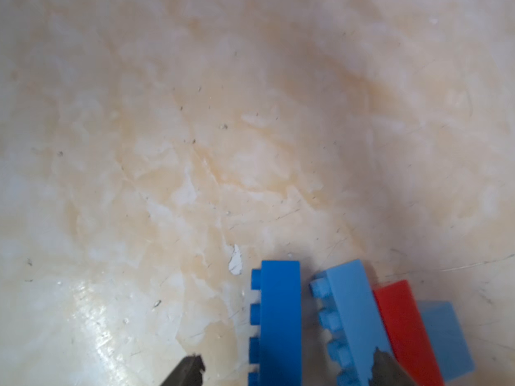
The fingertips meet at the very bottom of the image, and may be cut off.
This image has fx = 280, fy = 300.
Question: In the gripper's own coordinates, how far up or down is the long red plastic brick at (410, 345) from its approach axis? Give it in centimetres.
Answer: Down: 2.2 cm

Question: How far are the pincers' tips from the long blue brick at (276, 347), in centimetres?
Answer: Roughly 3.1 cm

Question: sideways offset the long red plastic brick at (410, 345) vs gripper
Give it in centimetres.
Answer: Right: 6.1 cm

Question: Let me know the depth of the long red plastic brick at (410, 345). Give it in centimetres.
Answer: Roughly 13.3 cm

